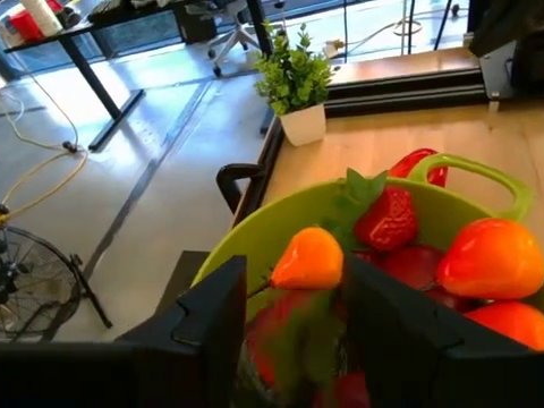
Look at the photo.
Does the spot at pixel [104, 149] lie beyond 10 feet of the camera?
No.
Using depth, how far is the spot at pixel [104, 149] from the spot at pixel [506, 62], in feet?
8.3 feet.
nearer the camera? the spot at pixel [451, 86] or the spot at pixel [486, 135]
The spot at pixel [486, 135].
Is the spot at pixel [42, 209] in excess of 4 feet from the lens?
Yes.
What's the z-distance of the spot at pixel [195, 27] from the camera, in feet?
11.0 feet.
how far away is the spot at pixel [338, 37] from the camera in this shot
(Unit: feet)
9.0 feet.
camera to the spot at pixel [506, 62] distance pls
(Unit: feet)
1.8 feet.
